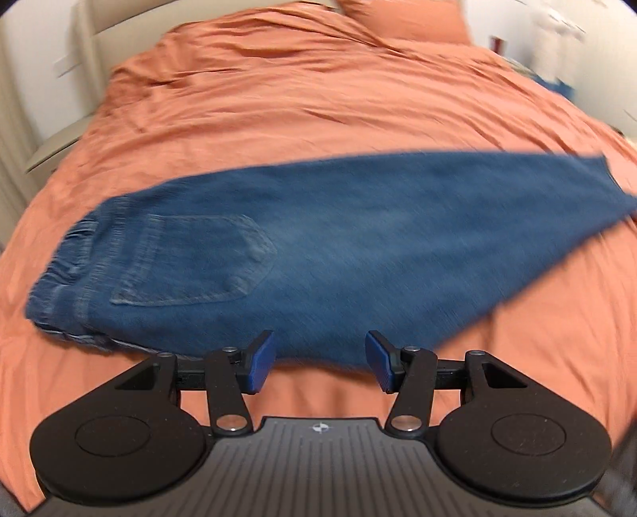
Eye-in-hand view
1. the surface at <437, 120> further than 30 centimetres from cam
Yep.
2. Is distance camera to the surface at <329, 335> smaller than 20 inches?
Yep.
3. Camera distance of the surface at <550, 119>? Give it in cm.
About 52.5 centimetres.
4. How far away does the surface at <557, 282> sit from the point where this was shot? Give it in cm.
About 24.2 centimetres.
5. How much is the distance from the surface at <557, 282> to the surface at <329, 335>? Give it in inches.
About 9.9 inches.
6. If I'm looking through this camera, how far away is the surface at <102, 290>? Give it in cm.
About 23.5 centimetres.
